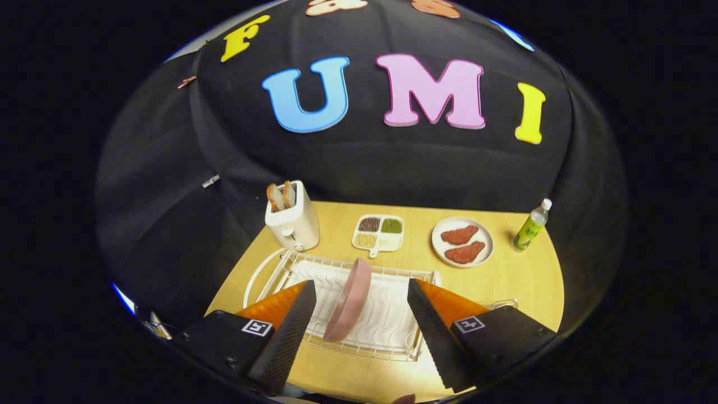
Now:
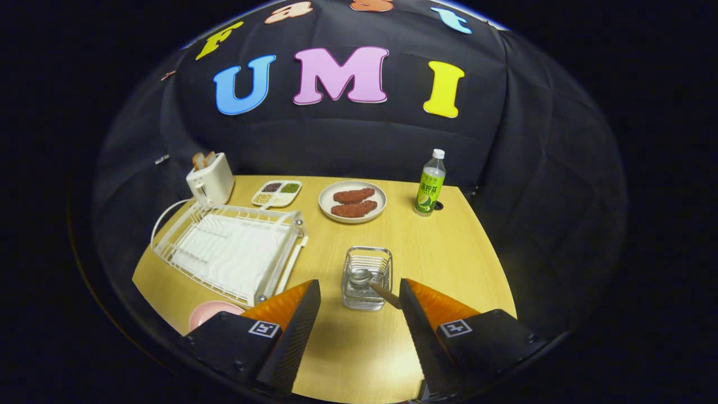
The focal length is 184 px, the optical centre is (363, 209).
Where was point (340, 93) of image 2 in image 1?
[439, 116]
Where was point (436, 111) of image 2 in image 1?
[525, 137]
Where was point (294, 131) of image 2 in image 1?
[385, 155]
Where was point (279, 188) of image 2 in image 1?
[379, 226]
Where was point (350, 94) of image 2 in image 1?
[449, 117]
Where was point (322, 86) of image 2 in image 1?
[418, 104]
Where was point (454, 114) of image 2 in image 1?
[538, 140]
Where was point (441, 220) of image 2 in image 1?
[531, 255]
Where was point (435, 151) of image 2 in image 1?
[544, 202]
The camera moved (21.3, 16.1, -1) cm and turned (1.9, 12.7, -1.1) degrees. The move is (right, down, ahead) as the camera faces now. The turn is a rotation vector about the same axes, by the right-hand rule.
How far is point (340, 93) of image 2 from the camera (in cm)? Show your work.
Match in image 1: (439, 116)
Lens distortion: too large to triangulate
Depth: about 54.2 cm
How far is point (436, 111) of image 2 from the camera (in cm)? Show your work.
Match in image 1: (525, 137)
Lens distortion: too large to triangulate
Depth: about 58.3 cm
